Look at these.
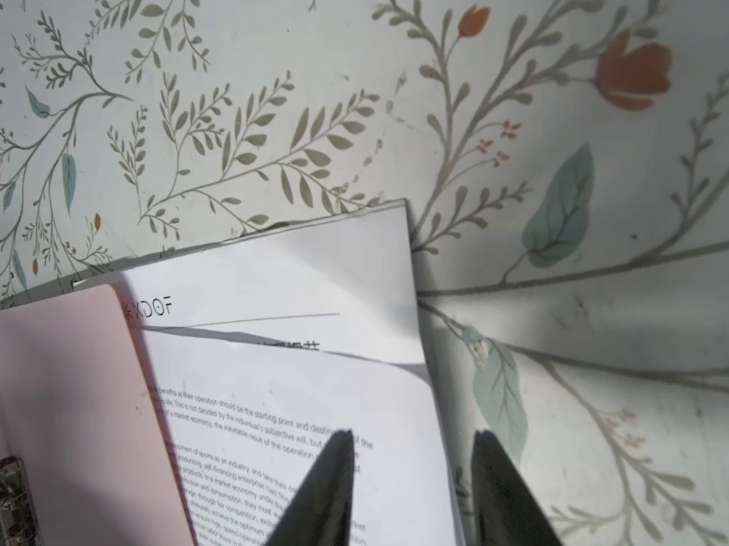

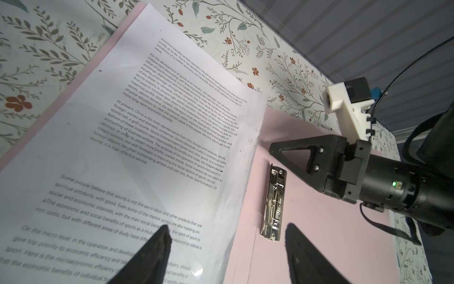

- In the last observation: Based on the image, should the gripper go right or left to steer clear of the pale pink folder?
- left
